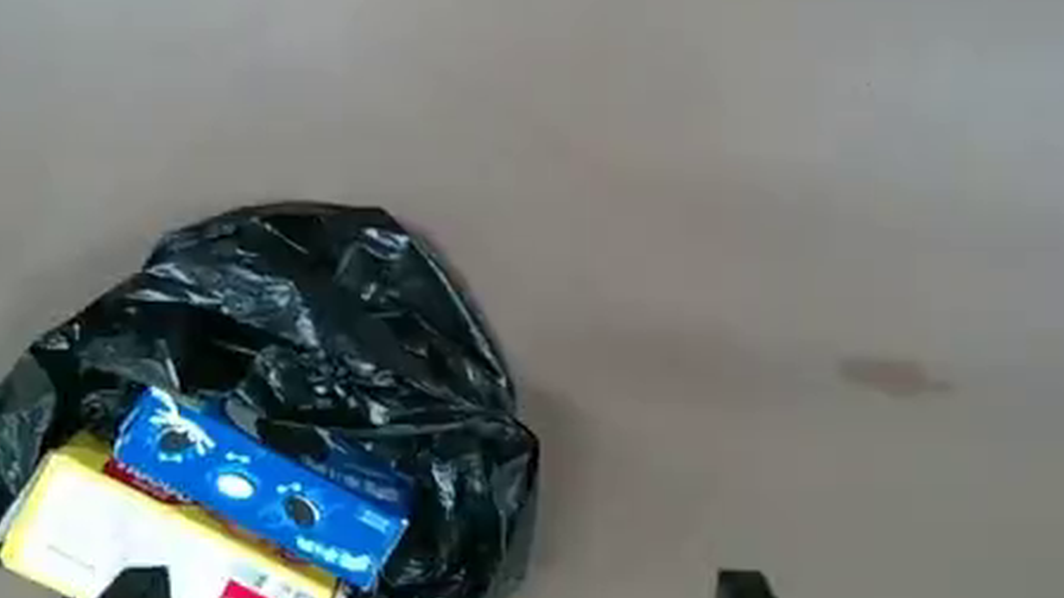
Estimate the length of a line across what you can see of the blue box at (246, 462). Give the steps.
Real size ≈ 17.6 cm
Endpoints: (135, 406), (398, 540)
Size in pixels = √((398 - 135)² + (540 - 406)²) = 295 px
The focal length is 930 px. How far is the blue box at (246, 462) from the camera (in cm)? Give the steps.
Depth = focal length · real size / size in pixels = 930 · 17.6 / 295 = 55.5 cm
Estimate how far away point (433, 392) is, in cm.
50.3
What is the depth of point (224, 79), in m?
0.56
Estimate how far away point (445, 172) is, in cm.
57.3
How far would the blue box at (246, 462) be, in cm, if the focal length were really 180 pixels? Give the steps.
Depth = focal length · real size / size in pixels = 180 · 17.6 / 295 = 10.7 cm
